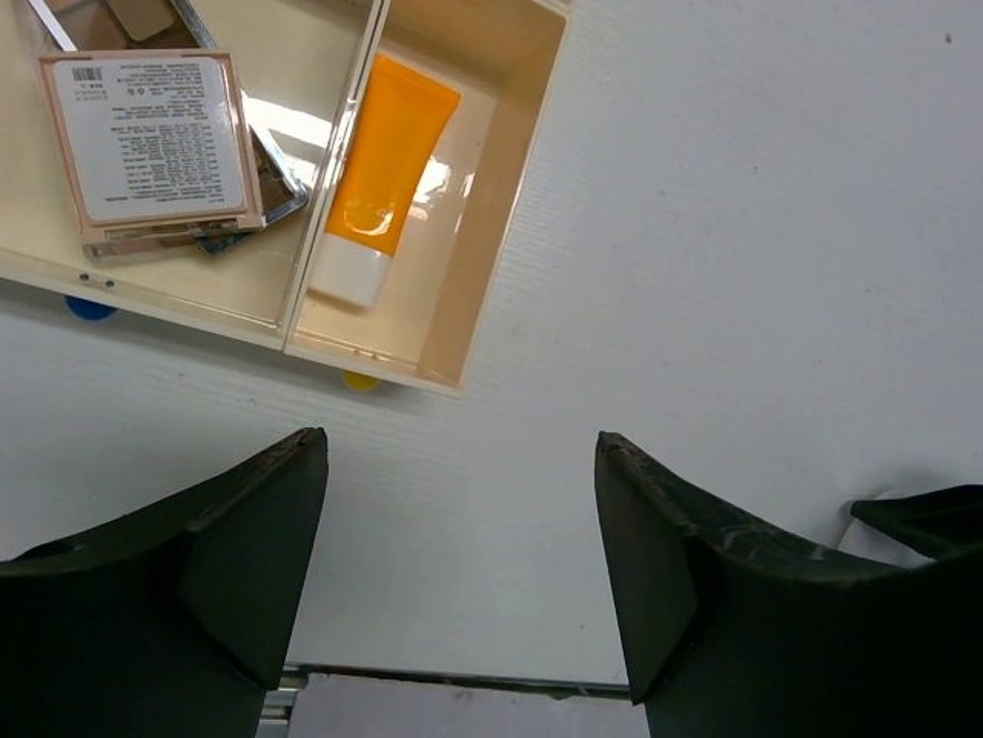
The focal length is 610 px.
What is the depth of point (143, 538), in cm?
8.0
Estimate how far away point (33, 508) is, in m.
0.272
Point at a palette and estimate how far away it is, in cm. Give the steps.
Position in the image: (155, 146)
Opposite edges: (137, 51), (168, 239)
Size in pixels = √((168 − 137)² + (239 − 51)²) = 191 px
Real size ≈ 7.0 cm
Depth = focal length × real size / size in pixels = 610 × 7.0 / 191 = 22.4 cm
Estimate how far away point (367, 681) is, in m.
0.331
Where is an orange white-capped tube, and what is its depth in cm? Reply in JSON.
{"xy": [386, 171], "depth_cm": 28.8}
